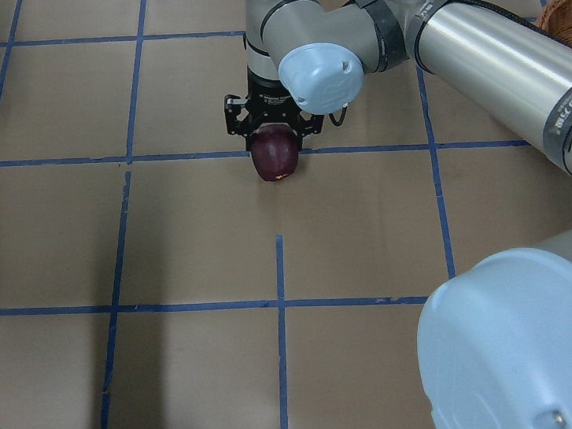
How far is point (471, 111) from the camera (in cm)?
89.9
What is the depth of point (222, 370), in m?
0.752
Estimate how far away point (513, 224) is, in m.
0.815
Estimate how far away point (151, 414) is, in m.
0.739
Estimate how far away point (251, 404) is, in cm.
73.2
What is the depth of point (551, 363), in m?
0.207
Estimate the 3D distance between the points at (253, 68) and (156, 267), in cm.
33.9
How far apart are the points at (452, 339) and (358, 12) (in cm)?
37.7
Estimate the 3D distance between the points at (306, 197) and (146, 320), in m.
0.297
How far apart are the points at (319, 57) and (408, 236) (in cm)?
39.4
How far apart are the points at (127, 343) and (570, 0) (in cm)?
87.5
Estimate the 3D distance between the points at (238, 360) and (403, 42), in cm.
47.7
